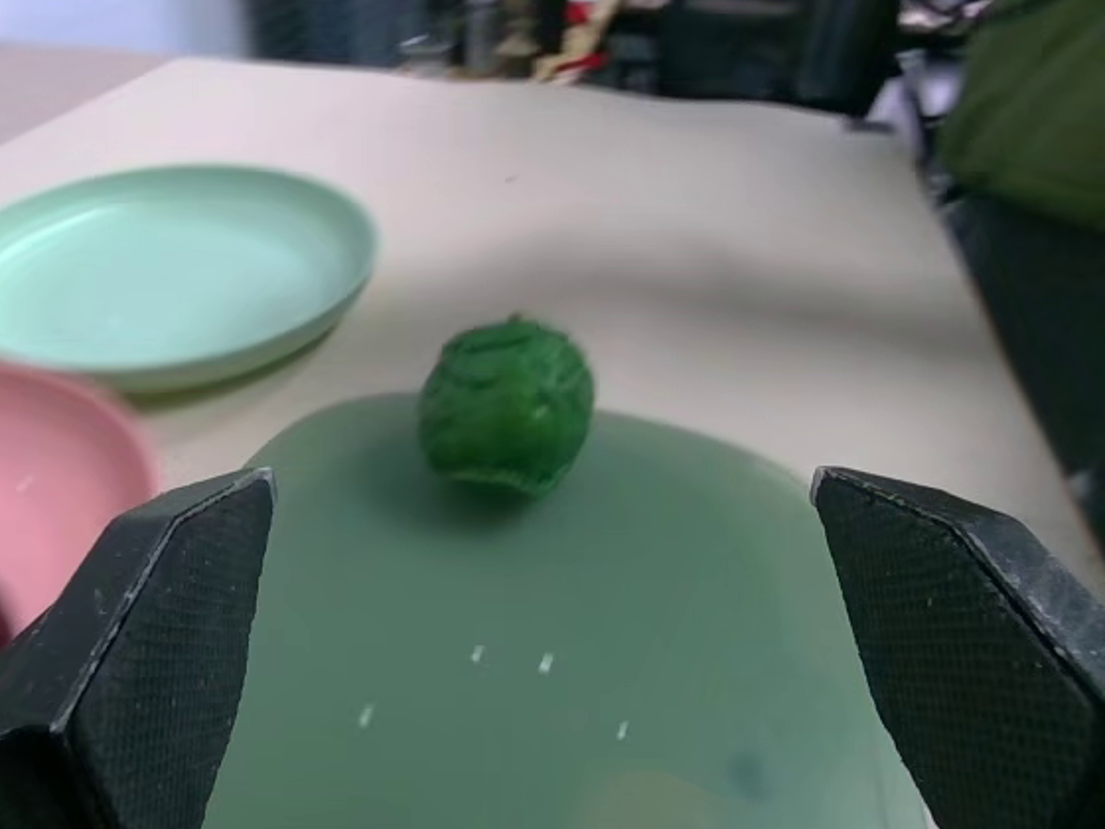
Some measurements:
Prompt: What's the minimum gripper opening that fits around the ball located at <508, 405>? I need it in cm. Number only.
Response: 5.3

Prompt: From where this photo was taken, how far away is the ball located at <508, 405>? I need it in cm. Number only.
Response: 23.0

